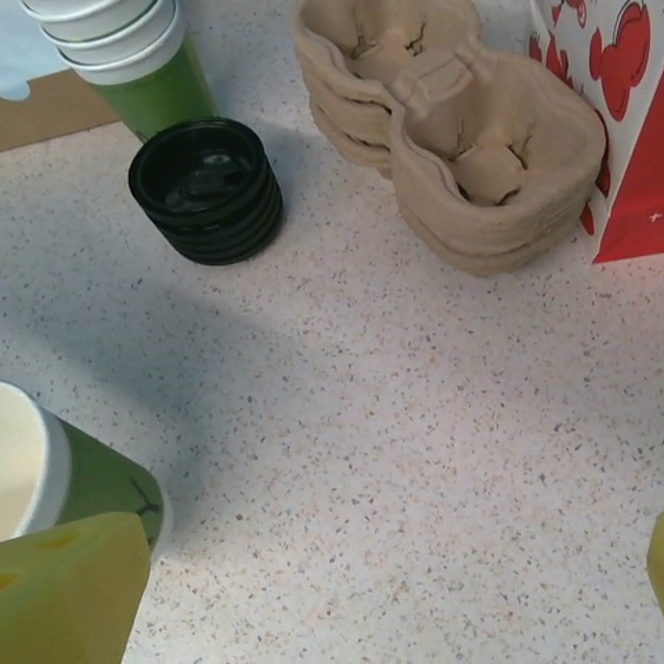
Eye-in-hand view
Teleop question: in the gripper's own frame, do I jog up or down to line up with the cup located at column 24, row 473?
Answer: Down.
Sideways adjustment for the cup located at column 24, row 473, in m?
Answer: Left by 0.137 metres.
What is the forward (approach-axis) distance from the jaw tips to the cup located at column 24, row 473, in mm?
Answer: 88 millimetres.
